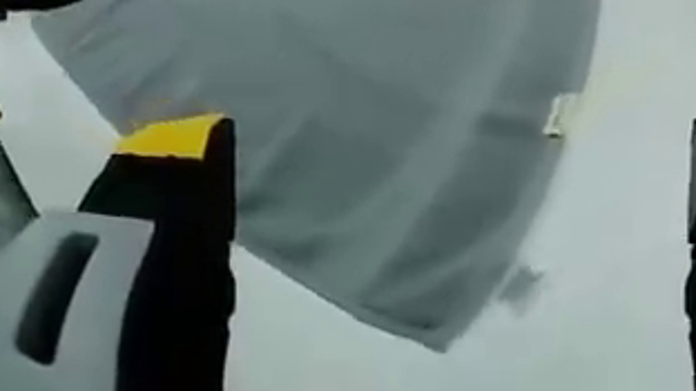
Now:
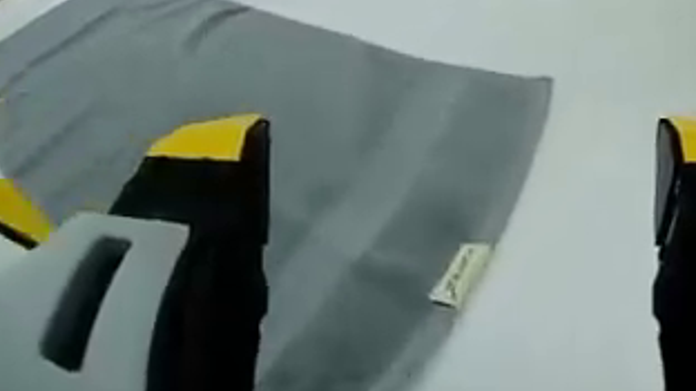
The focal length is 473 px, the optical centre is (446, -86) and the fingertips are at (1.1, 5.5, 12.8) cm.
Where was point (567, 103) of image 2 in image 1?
out of view
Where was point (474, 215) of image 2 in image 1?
[561, 74]
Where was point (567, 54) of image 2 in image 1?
out of view
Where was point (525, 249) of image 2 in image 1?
[603, 94]
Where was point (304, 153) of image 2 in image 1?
[414, 48]
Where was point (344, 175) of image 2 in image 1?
[453, 59]
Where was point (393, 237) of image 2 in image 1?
[503, 97]
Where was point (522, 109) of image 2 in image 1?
[580, 3]
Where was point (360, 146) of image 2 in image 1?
[460, 37]
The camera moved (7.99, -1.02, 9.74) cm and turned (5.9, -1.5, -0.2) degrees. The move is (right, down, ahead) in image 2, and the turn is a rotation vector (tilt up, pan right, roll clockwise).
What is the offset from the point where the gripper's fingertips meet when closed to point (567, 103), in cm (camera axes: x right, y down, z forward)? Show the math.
In image 1: out of view, so can't triangulate
Estimated depth ≈ 29.7 cm
Right of the camera ≈ 8.3 cm
Down from the camera ≈ 12.9 cm
Offset = (right, down, depth) - fingertips = (8.3, 12.9, 29.7) - (1.1, 5.5, 12.8) = (7.2, 7.4, 16.9) cm
Between the fingers? no
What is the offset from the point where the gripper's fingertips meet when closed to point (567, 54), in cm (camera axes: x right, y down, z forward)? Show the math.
In image 1: out of view, so can't triangulate
Estimated depth ≈ 34.7 cm
Right of the camera ≈ 9.4 cm
Down from the camera ≈ 10.8 cm
Offset = (right, down, depth) - fingertips = (9.4, 10.8, 34.7) - (1.1, 5.5, 12.8) = (8.3, 5.3, 21.9) cm
Between the fingers? no
